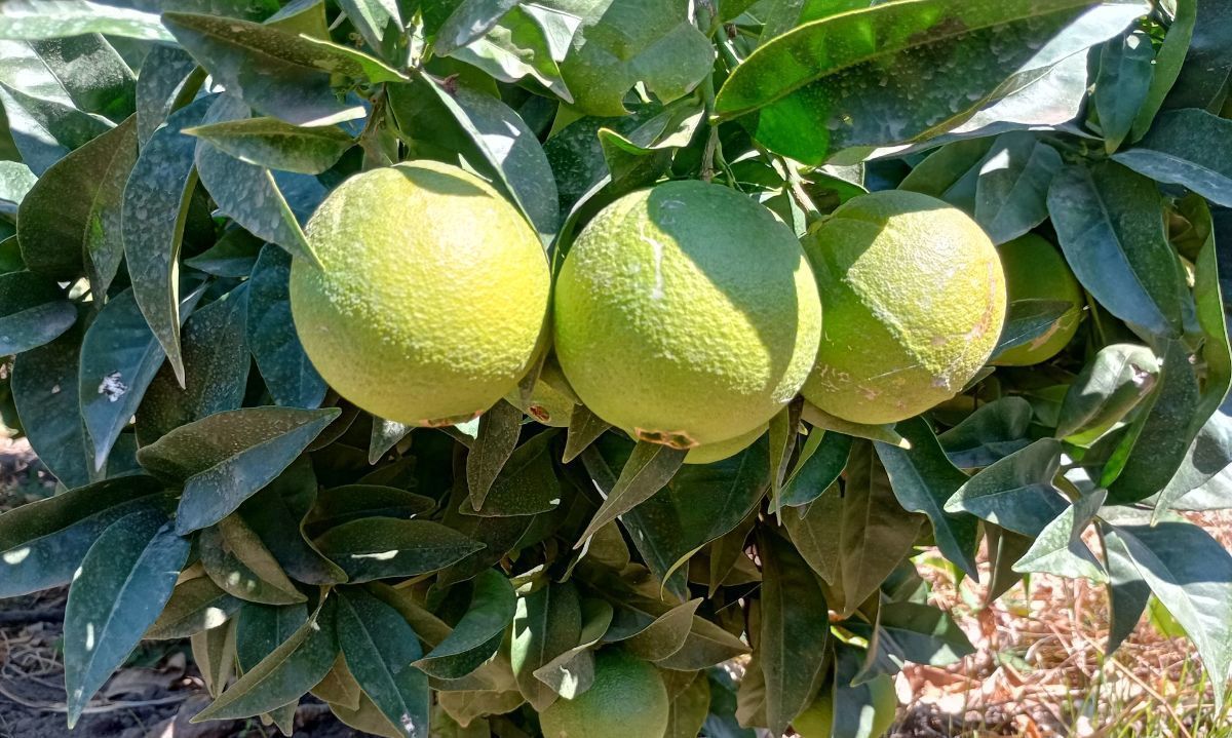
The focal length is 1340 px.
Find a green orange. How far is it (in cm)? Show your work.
Pixel: (686, 314)
Edge pixels: (555, 295), (819, 334)
Size in the image = sqrt((819 - 555)^2 + (334 - 295)^2) = 267 px
True size ≈ 7.3 cm
Distance from the camera = focal length * true size / size in the image = 1340 * 7.3 / 267 = 36.6 cm
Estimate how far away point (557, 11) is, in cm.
43.0
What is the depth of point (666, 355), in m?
0.356
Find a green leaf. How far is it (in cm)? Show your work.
Pixel: (161, 226)
Edge pixels: (171, 115), (181, 386)
Size in the image = sqrt((181 - 171)^2 + (386 - 115)^2) = 271 px
True size ≈ 8.5 cm
Distance from the camera = focal length * true size / size in the image = 1340 * 8.5 / 271 = 42.0 cm
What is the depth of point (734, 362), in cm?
35.9
